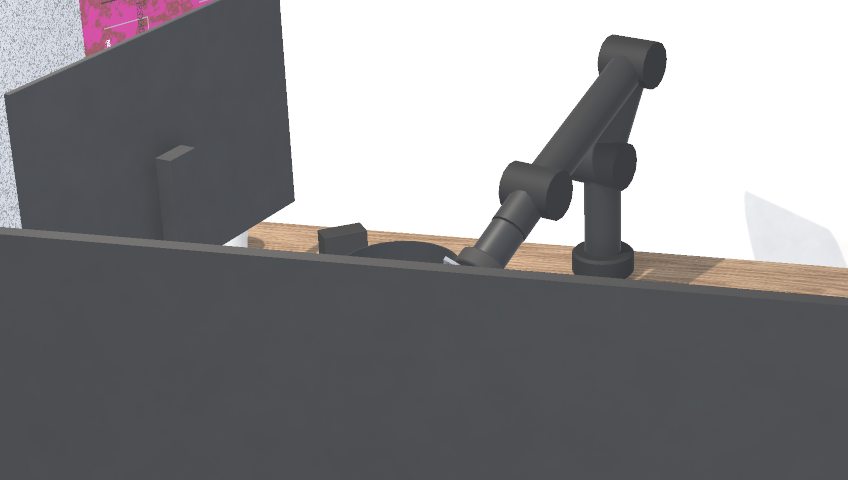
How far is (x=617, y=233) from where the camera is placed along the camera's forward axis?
9.394 feet

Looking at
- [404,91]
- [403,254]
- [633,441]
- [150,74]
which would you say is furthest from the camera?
[404,91]

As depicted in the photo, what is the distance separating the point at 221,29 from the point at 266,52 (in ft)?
0.384

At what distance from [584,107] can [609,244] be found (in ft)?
0.749

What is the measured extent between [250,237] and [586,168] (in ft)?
1.892

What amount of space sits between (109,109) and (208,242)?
0.309 meters

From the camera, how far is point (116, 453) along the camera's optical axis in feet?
7.762

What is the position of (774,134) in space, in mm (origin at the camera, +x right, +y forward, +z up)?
(544, 3066, 164)

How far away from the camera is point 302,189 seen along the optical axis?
10.990 ft

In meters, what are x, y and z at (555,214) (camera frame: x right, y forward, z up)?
(0.176, 2.646, 0.034)

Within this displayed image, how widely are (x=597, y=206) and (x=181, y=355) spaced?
2.589 feet

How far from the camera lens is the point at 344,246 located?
2.846m

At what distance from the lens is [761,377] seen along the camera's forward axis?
2.077m

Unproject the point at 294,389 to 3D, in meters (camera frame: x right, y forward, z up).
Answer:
(-0.148, 2.255, -0.171)

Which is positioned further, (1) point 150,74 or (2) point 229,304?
(1) point 150,74

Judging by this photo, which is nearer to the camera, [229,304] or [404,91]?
[229,304]

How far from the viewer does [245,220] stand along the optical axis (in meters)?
2.835

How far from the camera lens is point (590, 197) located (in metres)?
2.839

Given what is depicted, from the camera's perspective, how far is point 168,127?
264.2 centimetres

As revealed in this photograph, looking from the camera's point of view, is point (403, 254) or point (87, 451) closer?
point (87, 451)

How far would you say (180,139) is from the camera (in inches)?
105.08

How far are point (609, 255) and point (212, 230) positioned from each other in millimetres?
576

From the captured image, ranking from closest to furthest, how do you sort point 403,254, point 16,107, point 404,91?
point 16,107
point 403,254
point 404,91
